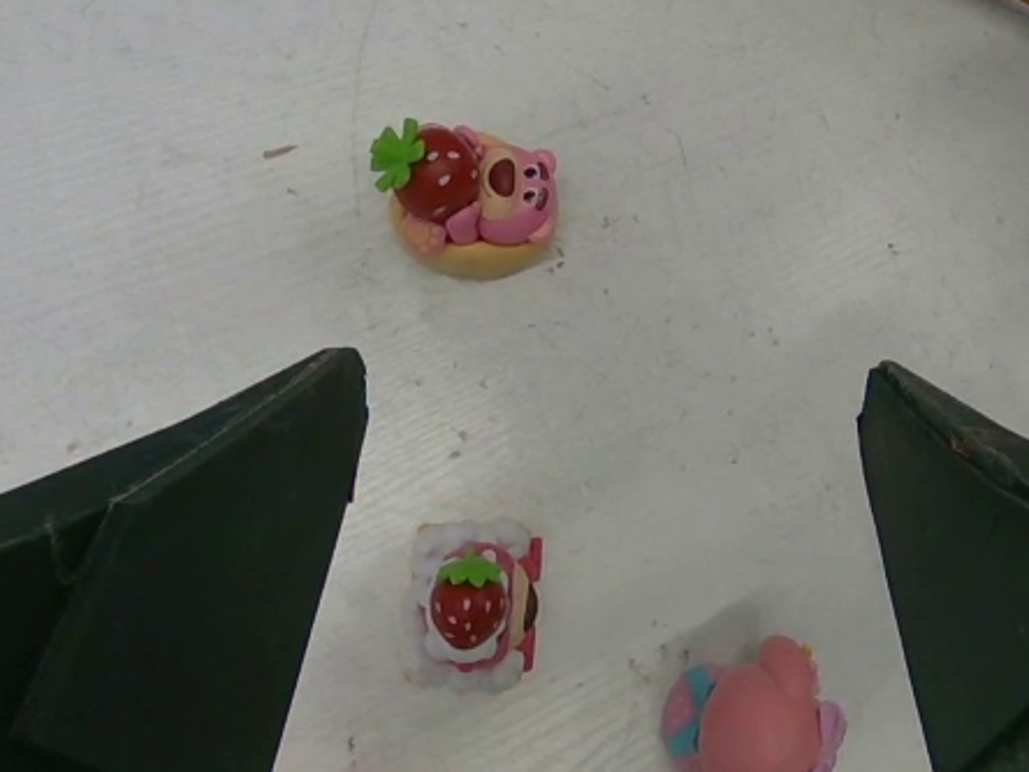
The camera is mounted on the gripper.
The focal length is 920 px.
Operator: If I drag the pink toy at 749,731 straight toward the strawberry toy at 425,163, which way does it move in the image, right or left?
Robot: Left
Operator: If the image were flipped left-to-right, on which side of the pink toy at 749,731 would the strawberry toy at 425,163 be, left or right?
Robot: Right
